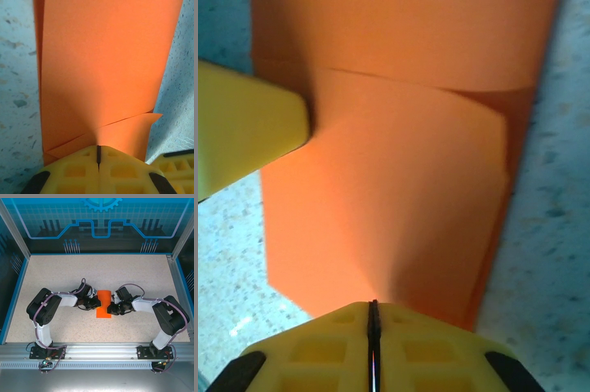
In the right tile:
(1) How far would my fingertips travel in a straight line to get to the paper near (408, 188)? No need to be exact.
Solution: 0.04 m
